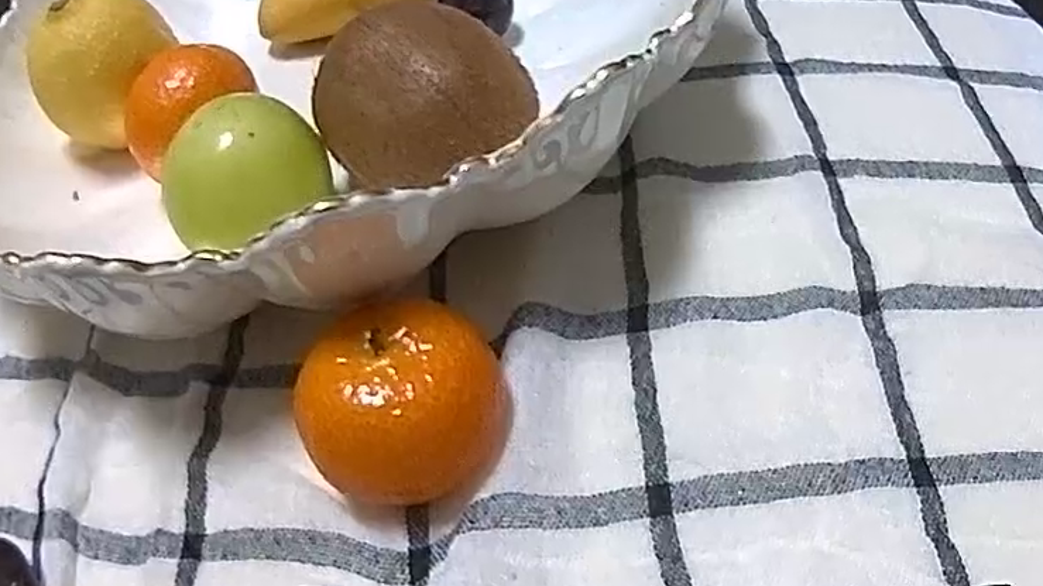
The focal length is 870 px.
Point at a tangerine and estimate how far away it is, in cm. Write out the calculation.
Location: (398, 396)
Edges: (374, 302), (424, 502)
Span in the image = √((424 - 374)² + (502 - 302)²) = 206 px
Actual span ≈ 4.5 cm
Distance from the camera = focal length × actual span / span in the image = 870 × 4.5 / 206 = 19.0 cm
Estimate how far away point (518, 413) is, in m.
0.21
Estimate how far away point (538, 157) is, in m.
0.18
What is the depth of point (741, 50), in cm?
29.6
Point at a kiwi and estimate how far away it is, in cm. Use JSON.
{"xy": [414, 96], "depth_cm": 20.7}
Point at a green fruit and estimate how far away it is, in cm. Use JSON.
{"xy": [242, 165], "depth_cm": 20.5}
